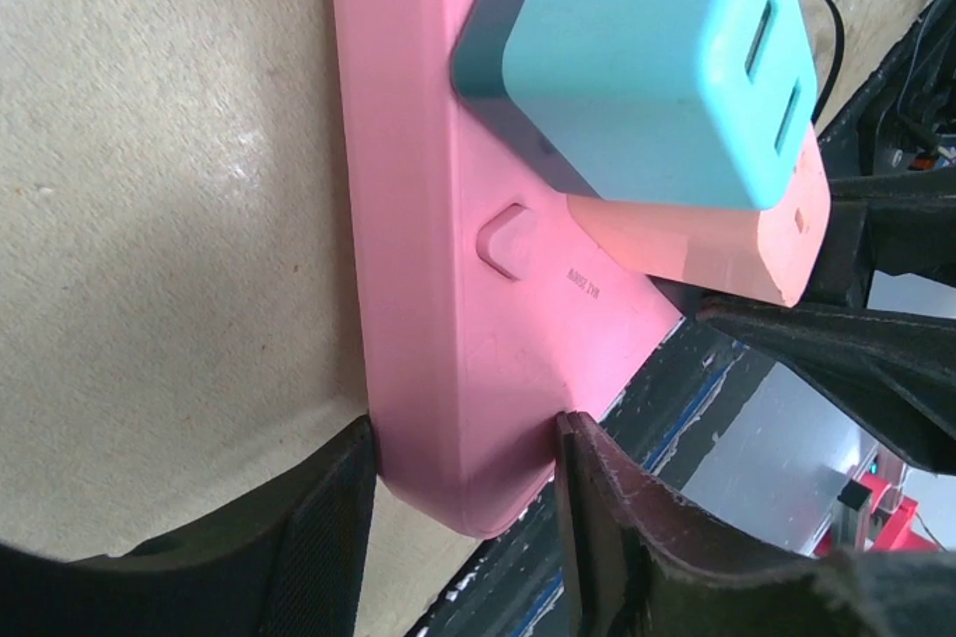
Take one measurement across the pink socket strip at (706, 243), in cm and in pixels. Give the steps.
True size ≈ 4.5 cm
Endpoints: (624, 266), (829, 209)
Apparent size = √((829 − 624)² + (266 − 209)²) = 213 px
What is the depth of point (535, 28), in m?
0.086
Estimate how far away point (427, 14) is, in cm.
9.5
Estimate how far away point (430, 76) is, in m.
0.098
